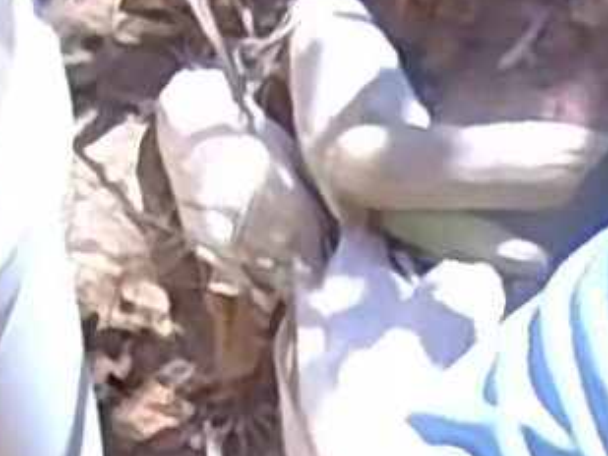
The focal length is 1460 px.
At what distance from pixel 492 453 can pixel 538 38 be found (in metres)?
0.72

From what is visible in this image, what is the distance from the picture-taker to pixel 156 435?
86.9 cm

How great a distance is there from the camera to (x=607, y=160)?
0.87 m

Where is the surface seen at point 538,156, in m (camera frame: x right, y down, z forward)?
(0.138, -0.042, 0.865)

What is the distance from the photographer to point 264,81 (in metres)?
1.02

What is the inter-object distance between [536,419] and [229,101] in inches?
25.70

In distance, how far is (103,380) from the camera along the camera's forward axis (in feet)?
2.82

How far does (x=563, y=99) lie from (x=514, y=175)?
12.2 centimetres

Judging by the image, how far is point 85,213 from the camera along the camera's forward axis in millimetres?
948

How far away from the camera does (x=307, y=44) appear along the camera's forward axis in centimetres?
100.9

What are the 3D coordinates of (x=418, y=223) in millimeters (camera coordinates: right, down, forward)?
(70, -3, 896)

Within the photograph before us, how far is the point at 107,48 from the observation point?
1042 mm

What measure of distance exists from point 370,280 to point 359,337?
0.05m

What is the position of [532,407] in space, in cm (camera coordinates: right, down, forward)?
(4.6, 3.6, 29.2)

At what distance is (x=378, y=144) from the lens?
86.8 centimetres

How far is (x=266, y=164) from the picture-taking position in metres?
0.89
